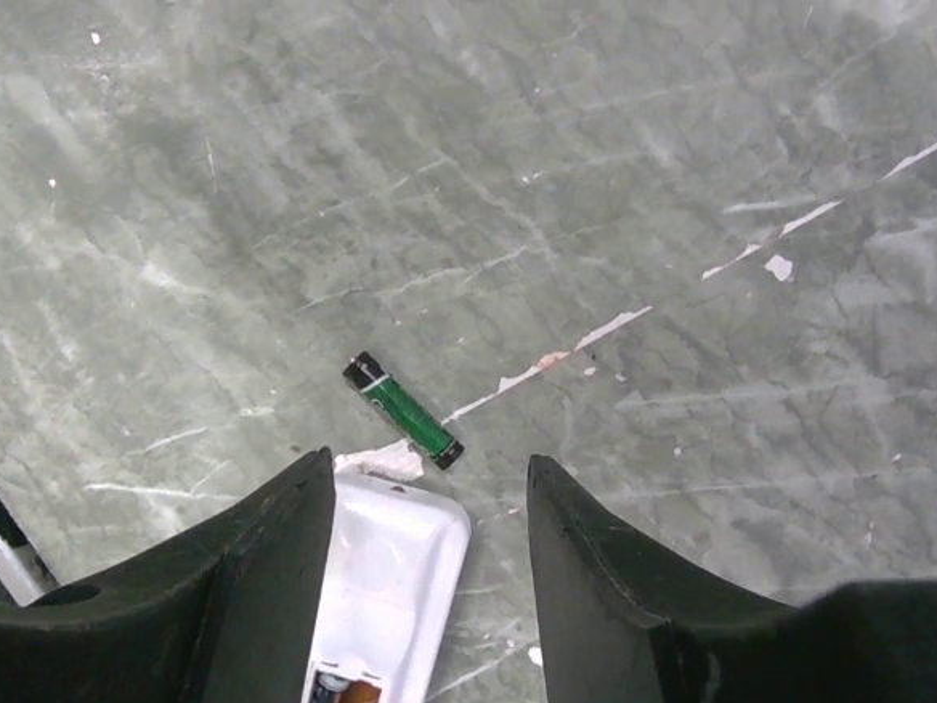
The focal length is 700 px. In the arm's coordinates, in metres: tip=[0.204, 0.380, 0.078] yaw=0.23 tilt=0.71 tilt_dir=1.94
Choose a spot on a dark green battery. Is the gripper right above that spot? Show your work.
Dark green battery: at (377, 386)
Spot straight below the gripper: (461, 407)
Offset right in the image ≈ -0.025 m
Offset up in the image ≈ 0.007 m
Image right, in the arm's axes = (cos(yaw), sin(yaw)) = (cos(0.23), sin(0.23)) = (0.974, 0.228)
Image up, in the arm's axes = (-sin(yaw), cos(yaw)) = (-0.228, 0.974)
Move = offset right * image right + offset up * image up = -0.025 * (0.974, 0.228) + 0.007 * (-0.228, 0.974) = (-0.026, 0.001) m
Target = tip + move = (0.204, 0.380) + (-0.026, 0.001) = (0.178, 0.381) m
Distance to move = sqrt((-0.026)^2 + 0.001^2) = 0.026 m
Lined up (within 0.02 m)? 0.026 >= 0.02, so no
